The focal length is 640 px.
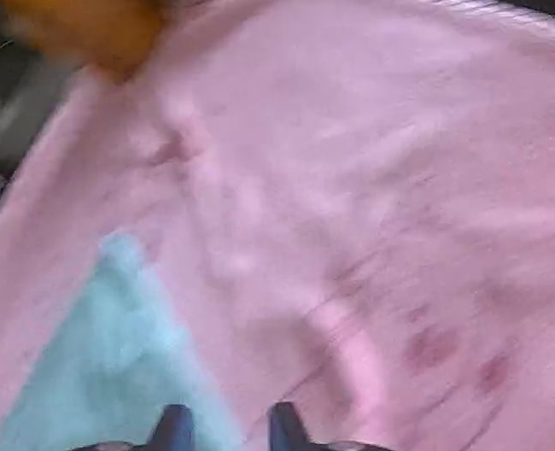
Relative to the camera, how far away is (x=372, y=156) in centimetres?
24.3

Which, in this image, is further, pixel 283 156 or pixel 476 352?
pixel 283 156

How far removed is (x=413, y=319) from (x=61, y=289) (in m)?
0.307

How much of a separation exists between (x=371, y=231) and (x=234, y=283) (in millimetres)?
76

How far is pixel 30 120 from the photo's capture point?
2416 mm

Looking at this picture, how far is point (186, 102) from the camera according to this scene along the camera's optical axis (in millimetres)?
401

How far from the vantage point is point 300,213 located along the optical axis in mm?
262

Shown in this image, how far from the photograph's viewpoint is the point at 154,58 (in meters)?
0.493

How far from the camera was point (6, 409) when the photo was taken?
42.1cm

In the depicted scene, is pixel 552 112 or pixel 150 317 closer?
pixel 552 112

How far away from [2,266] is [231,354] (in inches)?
16.26

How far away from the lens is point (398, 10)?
0.273 m

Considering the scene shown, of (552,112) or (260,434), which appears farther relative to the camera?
(260,434)

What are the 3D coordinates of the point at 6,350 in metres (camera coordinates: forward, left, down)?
(0.475, 0.219, 0.099)

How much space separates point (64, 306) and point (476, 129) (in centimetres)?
30.6

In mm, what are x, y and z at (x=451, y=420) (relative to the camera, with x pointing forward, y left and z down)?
(166, -49, 53)

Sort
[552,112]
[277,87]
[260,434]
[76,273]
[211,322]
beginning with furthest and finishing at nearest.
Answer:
[76,273] > [277,87] > [211,322] > [260,434] > [552,112]

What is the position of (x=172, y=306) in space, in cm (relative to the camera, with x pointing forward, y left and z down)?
(30.5, 5.1, 3.9)

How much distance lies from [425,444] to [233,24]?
0.307 meters

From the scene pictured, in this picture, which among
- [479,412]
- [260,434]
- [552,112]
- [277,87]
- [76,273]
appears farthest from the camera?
[76,273]

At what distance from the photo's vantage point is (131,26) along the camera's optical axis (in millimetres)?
488

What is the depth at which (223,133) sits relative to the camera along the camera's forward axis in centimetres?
34.5

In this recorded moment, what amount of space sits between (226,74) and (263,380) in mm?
207
